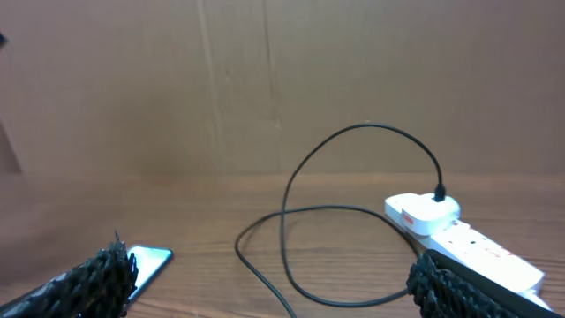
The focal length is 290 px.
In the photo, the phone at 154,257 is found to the left of the gripper.
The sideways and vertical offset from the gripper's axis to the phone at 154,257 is 18.4 cm to the left and 23.2 cm down.
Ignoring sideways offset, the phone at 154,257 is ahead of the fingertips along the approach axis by 24.3 cm.
